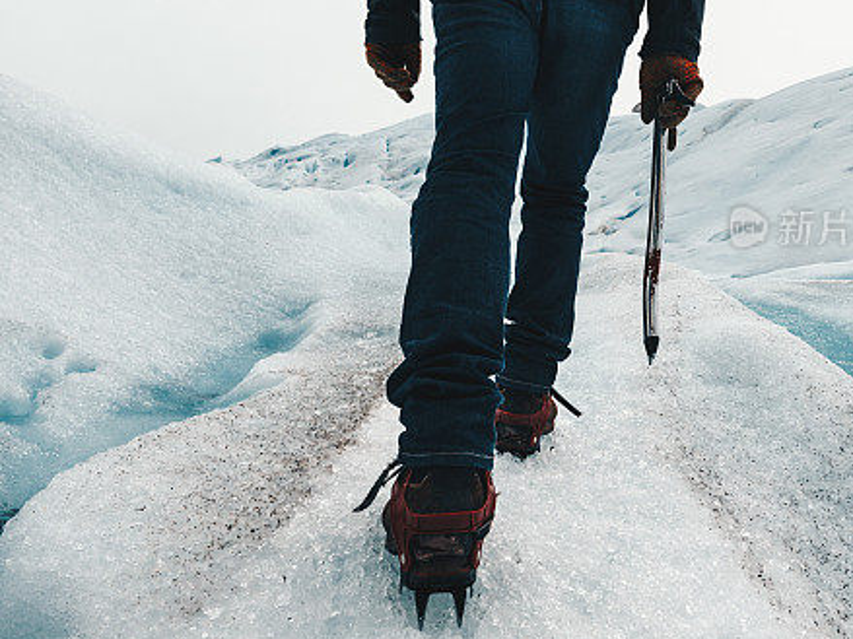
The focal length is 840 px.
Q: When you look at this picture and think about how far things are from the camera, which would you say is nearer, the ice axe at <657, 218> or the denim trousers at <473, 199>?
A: The denim trousers.
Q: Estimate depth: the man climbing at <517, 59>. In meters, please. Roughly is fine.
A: About 1.41 m.
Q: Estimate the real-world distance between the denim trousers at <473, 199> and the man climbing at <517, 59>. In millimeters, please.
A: About 261 mm.
